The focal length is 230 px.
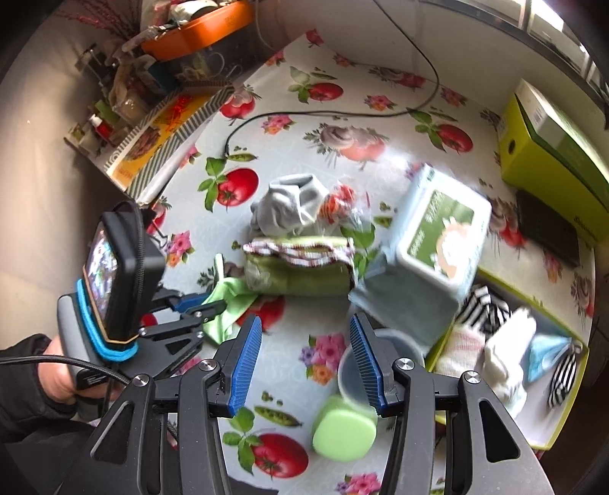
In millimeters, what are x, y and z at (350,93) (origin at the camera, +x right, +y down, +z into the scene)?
(85, -303, 346)

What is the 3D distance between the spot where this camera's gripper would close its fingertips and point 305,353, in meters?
0.118

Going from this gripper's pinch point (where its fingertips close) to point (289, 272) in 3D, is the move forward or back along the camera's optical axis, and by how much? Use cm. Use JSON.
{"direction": "forward", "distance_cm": 9.7}

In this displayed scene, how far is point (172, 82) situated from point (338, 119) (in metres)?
0.510

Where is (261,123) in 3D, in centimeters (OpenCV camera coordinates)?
(-7.4, -23.1, 35.0)

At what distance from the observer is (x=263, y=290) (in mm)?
239

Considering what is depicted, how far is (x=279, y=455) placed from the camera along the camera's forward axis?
193 millimetres

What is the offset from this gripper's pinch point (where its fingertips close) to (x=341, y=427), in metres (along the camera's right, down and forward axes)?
(0.029, 0.096, 0.018)

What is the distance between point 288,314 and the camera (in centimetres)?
24.5

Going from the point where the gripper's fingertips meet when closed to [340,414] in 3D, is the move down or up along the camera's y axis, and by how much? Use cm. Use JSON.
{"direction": "down", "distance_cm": 8.5}

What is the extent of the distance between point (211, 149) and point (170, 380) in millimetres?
378

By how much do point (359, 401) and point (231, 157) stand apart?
363mm

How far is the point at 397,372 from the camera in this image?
74 mm

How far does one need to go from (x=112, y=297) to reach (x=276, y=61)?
46.9 cm

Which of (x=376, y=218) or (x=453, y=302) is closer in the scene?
(x=453, y=302)

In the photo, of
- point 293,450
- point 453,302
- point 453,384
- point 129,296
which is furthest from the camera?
point 293,450

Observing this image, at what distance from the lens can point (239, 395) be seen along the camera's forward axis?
0.072 meters

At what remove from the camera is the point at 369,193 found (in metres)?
0.273

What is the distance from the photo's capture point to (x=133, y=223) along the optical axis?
0.126 meters

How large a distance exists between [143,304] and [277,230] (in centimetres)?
15.4

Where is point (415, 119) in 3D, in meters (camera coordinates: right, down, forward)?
(0.184, -0.230, 0.305)

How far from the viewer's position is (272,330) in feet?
0.795

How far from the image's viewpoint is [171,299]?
0.695ft

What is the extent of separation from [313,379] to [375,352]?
16.0cm

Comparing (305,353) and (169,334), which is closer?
(169,334)

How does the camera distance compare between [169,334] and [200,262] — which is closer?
[169,334]

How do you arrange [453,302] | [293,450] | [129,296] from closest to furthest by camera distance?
[129,296]
[453,302]
[293,450]
